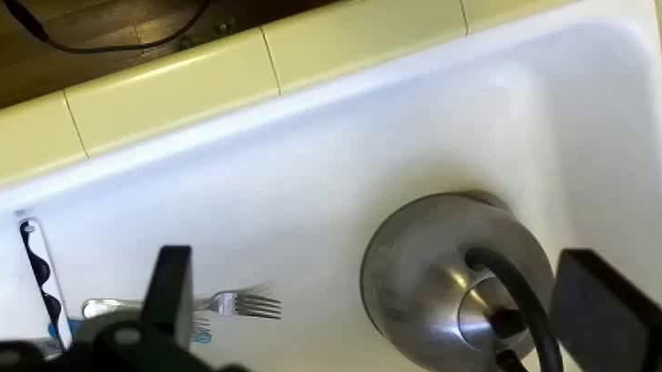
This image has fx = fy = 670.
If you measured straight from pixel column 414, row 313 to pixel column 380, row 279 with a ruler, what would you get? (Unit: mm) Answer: About 53 mm, straight-line.
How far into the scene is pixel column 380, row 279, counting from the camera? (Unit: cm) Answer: Depth: 72.8 cm.
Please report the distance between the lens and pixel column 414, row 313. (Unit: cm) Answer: Around 70.2 cm.
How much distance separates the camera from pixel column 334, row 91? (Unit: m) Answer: Around 0.544 m.
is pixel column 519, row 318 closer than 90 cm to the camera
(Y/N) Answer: Y
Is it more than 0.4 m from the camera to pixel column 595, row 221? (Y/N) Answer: Y
